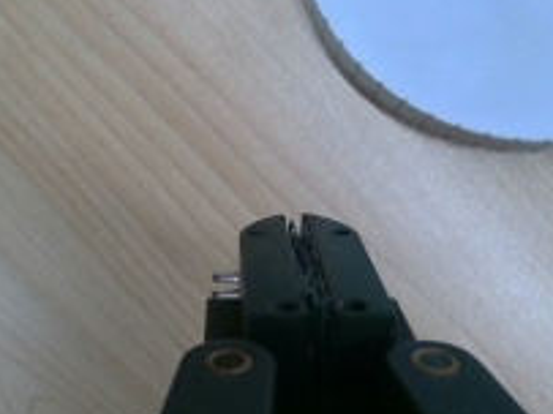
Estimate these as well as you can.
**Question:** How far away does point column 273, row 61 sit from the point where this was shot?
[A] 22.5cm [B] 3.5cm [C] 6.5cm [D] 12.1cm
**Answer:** A

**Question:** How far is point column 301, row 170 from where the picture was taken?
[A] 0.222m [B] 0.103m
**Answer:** A

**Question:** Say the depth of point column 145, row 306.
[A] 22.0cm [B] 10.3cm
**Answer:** A

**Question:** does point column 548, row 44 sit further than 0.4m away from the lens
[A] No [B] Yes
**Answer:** A

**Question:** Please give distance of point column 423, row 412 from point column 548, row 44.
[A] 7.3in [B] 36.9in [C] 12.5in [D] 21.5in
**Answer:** A

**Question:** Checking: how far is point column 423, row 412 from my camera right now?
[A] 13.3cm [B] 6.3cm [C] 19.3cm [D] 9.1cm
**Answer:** B

